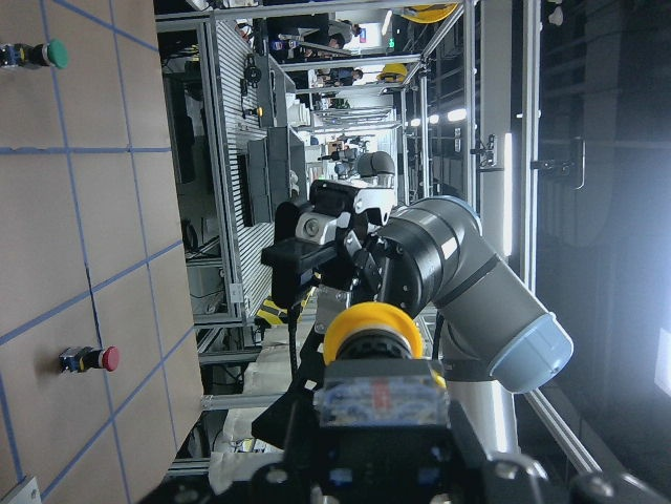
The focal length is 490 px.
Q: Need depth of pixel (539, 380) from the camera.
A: 43.0 centimetres
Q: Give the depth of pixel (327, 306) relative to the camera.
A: 29.1 centimetres
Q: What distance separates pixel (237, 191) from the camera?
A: 202.4 centimetres
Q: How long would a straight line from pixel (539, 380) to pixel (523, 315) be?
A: 6.1 centimetres
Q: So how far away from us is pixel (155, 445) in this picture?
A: 107.7 centimetres
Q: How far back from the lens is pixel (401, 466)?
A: 12.6 centimetres
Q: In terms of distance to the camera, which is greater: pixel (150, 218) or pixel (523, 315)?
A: Pixel (150, 218)
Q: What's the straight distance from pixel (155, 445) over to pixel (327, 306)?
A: 96.6 centimetres
